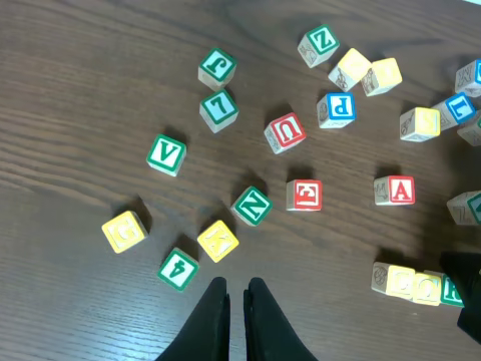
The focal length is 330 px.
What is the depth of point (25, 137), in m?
0.335
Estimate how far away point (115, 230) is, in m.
0.304
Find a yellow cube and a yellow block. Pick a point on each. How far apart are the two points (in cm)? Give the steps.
Yellow cube: at (124, 230), depth ≈ 30.5 cm
Yellow block: at (217, 241), depth ≈ 31.5 cm
Difference in the image plane ≈ 8.8 cm
Depth difference = 31.5 - 30.5 = 1.0 cm
Distance = √(difference in the image plane² + depth difference²) = √(8.8² + 1.0²) = 8.9 cm
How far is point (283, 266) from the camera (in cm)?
34.9
